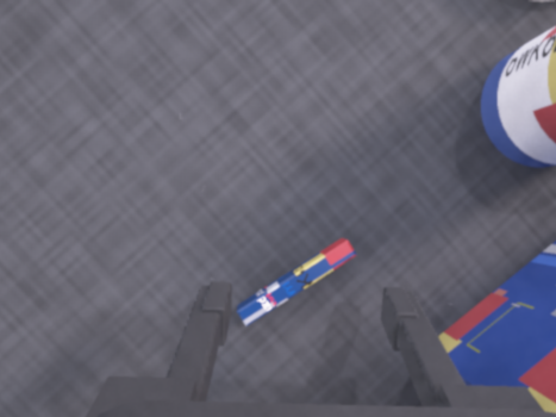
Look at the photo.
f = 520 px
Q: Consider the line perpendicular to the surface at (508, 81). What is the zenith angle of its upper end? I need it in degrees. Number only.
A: 90
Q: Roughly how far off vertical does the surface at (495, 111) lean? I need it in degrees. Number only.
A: 1
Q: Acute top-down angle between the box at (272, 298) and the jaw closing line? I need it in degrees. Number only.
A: 34
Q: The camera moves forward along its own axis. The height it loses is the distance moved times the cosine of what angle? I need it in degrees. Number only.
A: 3
